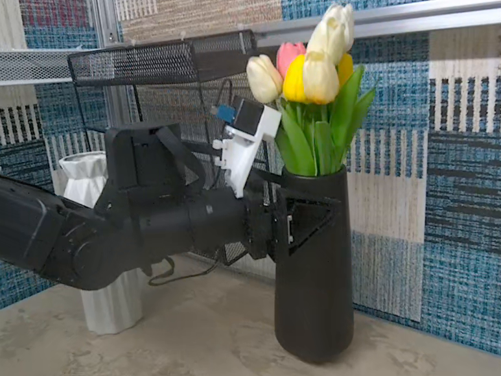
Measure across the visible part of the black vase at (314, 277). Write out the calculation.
True size ≈ 21.3 cm
Edges: (314, 177), (314, 363)
Size in pixels = 363 - 177 = 186 px
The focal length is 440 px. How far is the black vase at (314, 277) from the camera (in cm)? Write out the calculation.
Distance = focal length × true size / size in pixels = 440 × 21.3 / 186 = 50.4 cm
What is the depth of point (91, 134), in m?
0.908
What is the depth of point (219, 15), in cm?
71.5
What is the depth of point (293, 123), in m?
0.465
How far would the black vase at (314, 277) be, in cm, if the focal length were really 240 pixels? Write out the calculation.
Distance = focal length × true size / size in pixels = 240 × 21.3 / 186 = 27.5 cm
